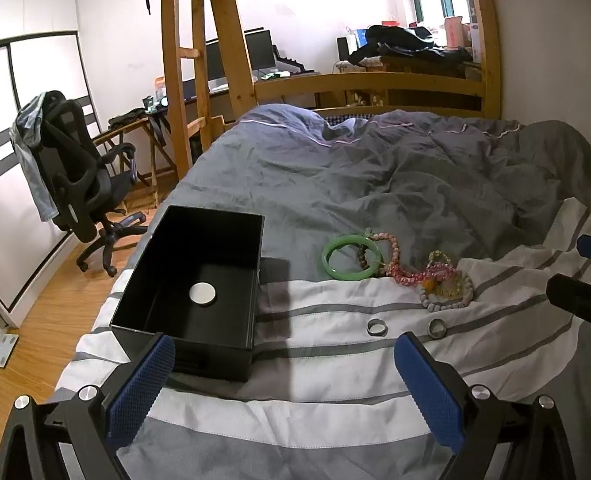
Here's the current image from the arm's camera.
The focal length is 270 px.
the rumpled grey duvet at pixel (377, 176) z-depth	49.2cm
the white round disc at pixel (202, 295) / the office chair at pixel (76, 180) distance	134.0cm
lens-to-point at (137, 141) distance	203.6cm
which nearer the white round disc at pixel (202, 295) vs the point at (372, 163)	The white round disc at pixel (202, 295)
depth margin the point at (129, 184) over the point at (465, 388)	131.5cm
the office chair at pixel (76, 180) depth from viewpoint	105.4cm
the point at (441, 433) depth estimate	5.9cm
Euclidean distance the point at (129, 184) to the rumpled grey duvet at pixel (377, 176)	145.4cm
